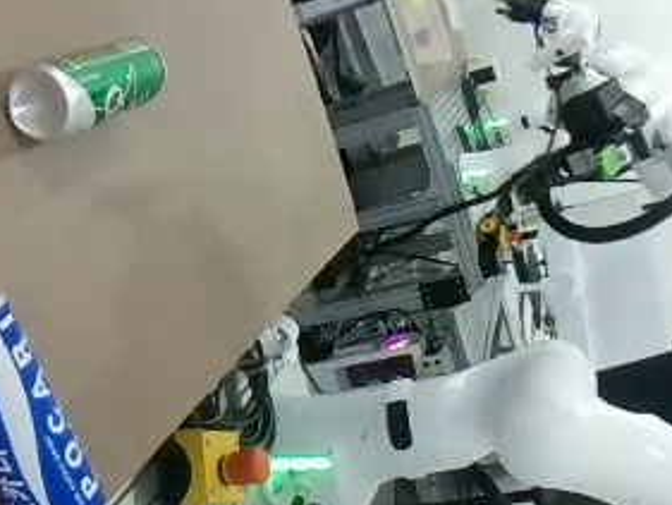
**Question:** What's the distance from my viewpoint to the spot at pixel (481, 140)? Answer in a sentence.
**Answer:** From where the picture was taken, the spot at pixel (481, 140) is about 285.0 centimetres away.

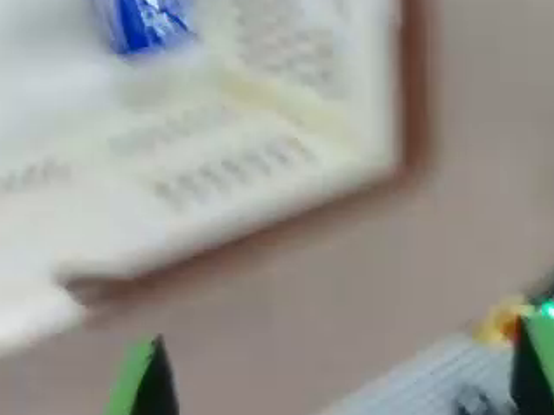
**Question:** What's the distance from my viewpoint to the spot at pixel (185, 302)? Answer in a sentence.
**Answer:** From where the picture was taken, the spot at pixel (185, 302) is about 47.6 centimetres away.

